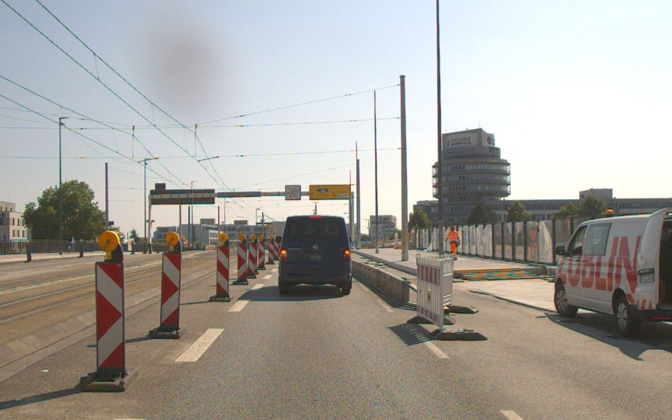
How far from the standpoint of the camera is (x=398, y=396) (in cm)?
736

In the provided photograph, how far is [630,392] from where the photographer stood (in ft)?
25.6

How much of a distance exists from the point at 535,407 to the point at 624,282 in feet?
22.3

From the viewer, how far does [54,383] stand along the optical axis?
25.8 feet

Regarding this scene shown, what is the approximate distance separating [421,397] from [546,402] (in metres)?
1.17

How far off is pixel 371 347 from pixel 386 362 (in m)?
1.25

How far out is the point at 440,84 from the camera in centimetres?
3184

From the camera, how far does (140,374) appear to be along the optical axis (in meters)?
8.18

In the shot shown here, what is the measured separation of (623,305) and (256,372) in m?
7.29

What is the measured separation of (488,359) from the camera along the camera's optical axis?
974 cm

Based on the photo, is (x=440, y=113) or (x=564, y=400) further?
(x=440, y=113)

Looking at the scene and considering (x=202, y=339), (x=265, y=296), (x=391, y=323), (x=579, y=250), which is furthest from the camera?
(x=265, y=296)

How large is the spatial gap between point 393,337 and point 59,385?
17.7ft

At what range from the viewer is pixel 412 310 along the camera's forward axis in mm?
15961

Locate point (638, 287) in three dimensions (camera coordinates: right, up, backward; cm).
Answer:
(481, -118, -1241)

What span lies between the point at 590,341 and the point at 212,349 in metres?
5.56

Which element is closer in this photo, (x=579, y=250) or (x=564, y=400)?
(x=564, y=400)

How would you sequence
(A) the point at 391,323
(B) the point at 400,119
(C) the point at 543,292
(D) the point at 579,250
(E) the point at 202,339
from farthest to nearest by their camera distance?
(B) the point at 400,119 → (C) the point at 543,292 → (D) the point at 579,250 → (A) the point at 391,323 → (E) the point at 202,339

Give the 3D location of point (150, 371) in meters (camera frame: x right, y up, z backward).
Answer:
(-2.06, -1.70, -8.60)

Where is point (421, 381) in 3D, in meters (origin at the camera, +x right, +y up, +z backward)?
(0.89, -1.70, -8.08)

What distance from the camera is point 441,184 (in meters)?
31.7

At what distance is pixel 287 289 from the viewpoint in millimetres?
19376

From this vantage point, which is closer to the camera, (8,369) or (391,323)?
(8,369)
